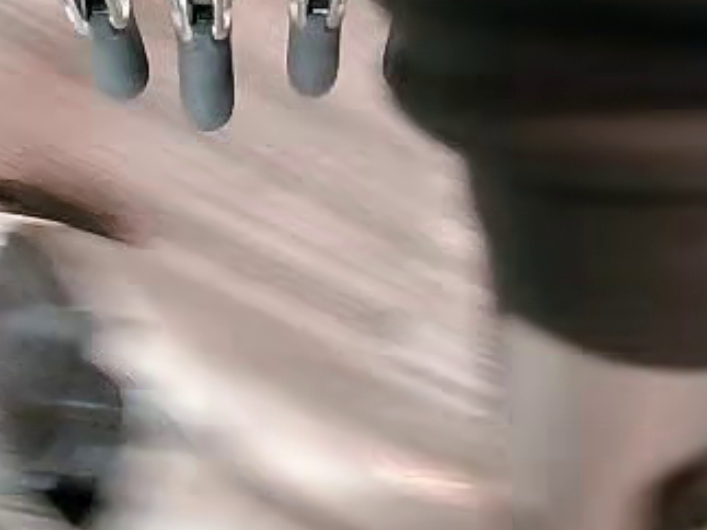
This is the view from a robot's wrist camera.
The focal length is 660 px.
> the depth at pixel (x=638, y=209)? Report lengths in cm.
6.9
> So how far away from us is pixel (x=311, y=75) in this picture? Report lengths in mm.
145
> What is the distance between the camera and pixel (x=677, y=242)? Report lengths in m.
0.070
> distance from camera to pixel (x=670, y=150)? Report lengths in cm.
6.6
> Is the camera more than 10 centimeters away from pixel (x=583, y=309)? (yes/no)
No
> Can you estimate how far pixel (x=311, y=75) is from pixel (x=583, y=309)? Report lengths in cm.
9.1
